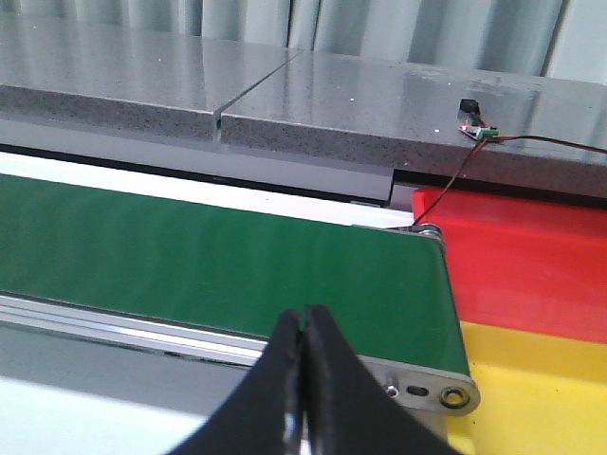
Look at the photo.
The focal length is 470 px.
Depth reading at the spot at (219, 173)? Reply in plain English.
I'd say 62.2 cm.
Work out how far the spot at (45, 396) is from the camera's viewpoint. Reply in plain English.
Somewhere near 30.3 cm.
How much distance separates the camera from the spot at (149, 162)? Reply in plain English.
Maybe 62.9 cm.
